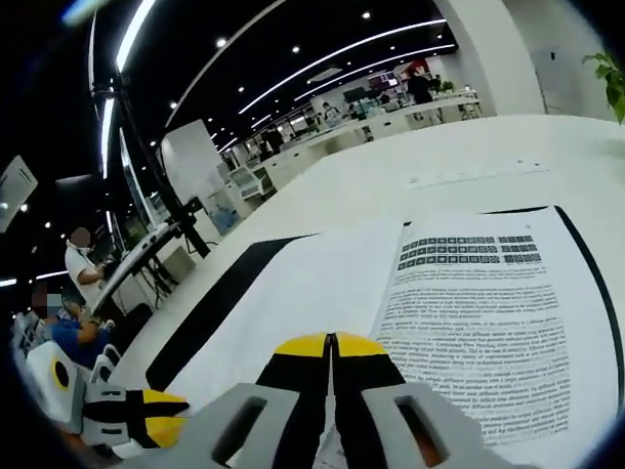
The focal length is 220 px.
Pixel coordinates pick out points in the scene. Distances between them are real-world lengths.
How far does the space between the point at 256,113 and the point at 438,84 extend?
476.6 centimetres

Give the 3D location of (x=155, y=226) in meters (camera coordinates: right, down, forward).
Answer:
(-0.325, -0.019, 0.360)

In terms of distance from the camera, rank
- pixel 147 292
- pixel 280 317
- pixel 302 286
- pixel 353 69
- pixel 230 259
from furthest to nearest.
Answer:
pixel 353 69, pixel 147 292, pixel 230 259, pixel 302 286, pixel 280 317

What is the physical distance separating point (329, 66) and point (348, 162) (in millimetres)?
5903

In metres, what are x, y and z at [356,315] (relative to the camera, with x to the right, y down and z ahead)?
(0.032, 0.061, 0.151)

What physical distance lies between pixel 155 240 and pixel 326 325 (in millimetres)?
381

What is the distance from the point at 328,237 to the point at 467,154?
0.331 m

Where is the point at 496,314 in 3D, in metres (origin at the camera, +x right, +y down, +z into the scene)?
(0.110, 0.048, 0.088)

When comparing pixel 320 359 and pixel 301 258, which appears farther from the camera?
pixel 301 258

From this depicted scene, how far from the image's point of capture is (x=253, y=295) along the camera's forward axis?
253 millimetres

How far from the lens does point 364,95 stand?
4.500 metres

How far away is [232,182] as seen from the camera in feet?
10.586

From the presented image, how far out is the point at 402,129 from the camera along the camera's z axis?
1802 millimetres

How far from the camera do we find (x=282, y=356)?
0.077 meters

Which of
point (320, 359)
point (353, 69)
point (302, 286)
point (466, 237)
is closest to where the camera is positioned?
point (320, 359)

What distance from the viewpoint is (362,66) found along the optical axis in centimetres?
470.6

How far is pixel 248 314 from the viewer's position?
22.2 cm

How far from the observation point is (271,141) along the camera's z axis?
459.4 cm

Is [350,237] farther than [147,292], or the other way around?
[147,292]

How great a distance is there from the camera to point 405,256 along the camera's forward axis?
17.7 centimetres

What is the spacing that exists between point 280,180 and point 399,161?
2419 millimetres

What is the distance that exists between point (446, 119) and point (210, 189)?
5117mm

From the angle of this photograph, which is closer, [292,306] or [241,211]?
[292,306]
